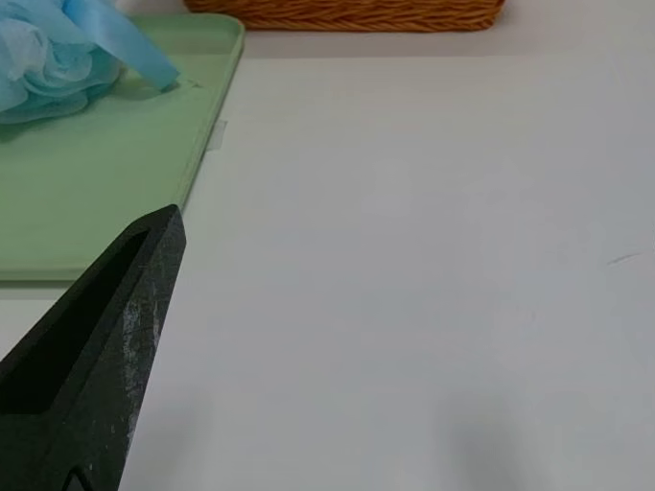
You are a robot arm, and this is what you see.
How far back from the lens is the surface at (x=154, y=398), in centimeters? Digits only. 22
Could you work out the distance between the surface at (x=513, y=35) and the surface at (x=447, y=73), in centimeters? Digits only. 8
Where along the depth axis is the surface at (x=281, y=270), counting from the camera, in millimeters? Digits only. 267
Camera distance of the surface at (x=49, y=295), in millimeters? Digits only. 263
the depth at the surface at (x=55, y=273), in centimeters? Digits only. 27
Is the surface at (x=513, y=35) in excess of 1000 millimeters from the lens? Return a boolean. false
